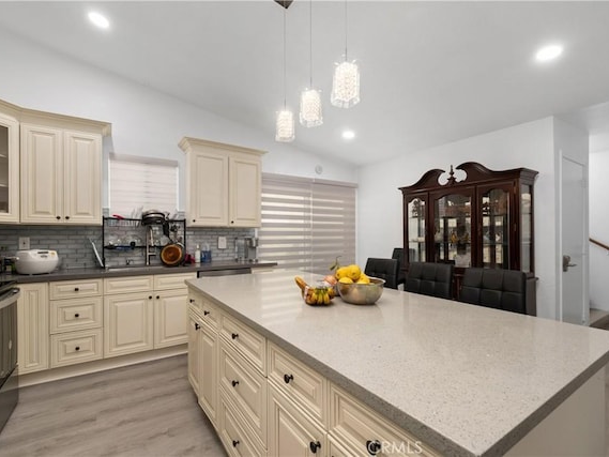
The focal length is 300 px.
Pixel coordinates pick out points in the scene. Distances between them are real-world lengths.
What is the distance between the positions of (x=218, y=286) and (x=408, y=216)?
293 centimetres

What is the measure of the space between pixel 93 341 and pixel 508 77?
4378 mm

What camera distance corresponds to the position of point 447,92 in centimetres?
297

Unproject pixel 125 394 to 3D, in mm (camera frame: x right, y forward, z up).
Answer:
(-1407, 2340, -1306)

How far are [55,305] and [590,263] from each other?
6600mm

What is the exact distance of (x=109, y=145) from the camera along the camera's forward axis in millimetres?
3315

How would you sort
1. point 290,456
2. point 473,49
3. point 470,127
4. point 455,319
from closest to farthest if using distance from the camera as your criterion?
point 290,456 → point 455,319 → point 473,49 → point 470,127

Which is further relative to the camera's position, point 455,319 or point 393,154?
point 393,154

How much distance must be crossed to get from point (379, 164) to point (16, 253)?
15.3 ft

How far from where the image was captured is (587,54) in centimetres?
234

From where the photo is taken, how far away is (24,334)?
7.91 feet

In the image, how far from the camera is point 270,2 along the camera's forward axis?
222 cm

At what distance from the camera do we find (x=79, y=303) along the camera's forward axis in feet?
8.66

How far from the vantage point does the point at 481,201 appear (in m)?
3.39

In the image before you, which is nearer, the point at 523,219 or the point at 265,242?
the point at 523,219

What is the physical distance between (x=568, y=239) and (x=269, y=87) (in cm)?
368

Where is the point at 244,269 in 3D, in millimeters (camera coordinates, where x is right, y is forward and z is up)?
(-695, 3477, -472)

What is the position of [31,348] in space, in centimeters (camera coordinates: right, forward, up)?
(-226, 245, -99)

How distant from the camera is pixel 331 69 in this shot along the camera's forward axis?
2.84 meters

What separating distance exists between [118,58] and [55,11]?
1.88ft

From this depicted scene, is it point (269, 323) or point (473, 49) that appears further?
point (473, 49)

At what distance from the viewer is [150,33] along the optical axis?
2645 mm

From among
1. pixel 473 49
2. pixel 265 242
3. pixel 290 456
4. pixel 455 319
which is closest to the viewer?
pixel 290 456
